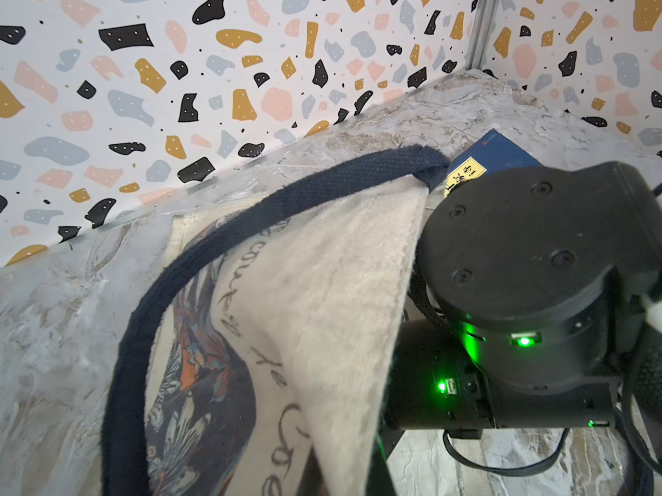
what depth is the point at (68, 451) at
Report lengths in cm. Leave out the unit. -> 32.0
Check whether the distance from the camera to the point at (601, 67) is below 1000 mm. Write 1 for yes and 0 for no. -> 1
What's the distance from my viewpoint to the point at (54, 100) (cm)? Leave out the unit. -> 40.6
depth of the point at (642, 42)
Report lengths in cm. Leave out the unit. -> 50.7
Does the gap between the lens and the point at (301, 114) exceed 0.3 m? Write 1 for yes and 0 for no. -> 1
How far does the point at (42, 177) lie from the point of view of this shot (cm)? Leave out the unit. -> 44.4
